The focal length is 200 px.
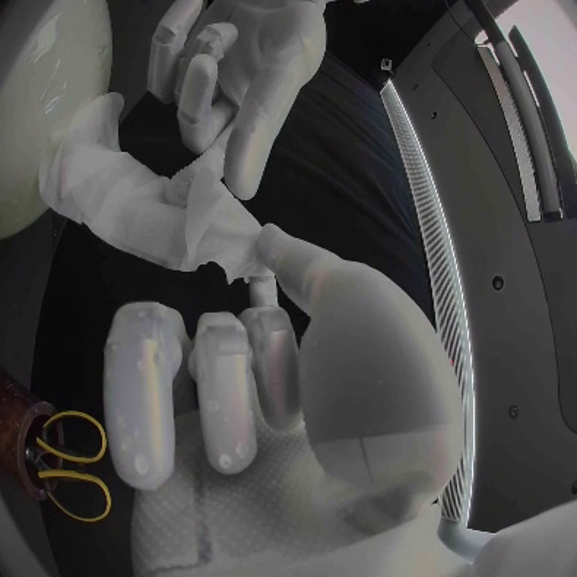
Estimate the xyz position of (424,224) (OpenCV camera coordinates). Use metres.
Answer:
(1.136, -0.444, 1.378)

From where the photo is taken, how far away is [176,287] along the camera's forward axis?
498 mm

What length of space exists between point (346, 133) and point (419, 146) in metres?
0.93

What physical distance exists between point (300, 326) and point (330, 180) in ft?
2.15

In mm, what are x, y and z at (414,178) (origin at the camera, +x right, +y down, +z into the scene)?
(1151, -828, 1488)

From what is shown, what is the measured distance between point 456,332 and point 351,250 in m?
0.97

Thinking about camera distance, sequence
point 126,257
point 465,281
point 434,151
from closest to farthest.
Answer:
point 126,257, point 465,281, point 434,151

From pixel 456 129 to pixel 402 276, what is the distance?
1278mm

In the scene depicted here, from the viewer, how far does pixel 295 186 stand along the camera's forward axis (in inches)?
32.21

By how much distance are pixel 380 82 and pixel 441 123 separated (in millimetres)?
1181

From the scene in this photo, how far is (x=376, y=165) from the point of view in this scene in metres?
1.27

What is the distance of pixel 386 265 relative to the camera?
3.386ft

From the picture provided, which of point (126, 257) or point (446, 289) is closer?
point (126, 257)

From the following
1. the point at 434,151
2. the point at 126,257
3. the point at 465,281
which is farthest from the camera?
the point at 434,151

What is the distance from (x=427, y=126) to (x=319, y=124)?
4.286ft

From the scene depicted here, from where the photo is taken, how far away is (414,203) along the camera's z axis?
1.48m

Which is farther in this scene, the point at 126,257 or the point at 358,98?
the point at 358,98

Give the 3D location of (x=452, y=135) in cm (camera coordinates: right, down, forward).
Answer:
(139.5, -109.0, 113.9)

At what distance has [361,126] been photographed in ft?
4.37

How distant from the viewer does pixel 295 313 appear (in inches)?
25.84

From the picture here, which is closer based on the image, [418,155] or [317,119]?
[317,119]

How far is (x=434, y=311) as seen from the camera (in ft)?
3.99

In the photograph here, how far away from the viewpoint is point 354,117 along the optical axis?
1318mm
